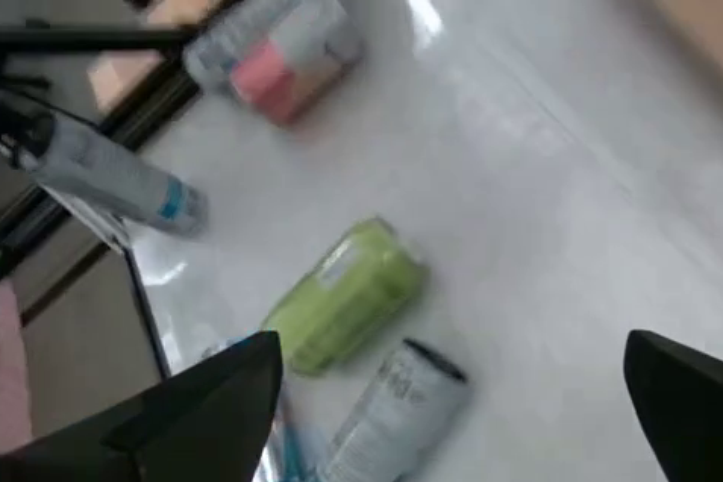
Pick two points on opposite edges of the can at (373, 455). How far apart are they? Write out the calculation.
Actual span: about 5.2 cm
Endpoints: (339, 432), (403, 475)
Apparent span = sqrt((403 - 339)^2 + (475 - 432)^2) = 77 px
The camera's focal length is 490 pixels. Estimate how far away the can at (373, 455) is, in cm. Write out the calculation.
Depth = focal length * actual span / apparent span = 490 * 5.2 / 77 = 33.1 cm
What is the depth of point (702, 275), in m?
0.311
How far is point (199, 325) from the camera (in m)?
0.479
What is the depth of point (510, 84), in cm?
39.8
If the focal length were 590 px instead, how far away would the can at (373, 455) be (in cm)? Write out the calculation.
Depth = focal length * actual span / apparent span = 590 * 5.2 / 77 = 39.8 cm
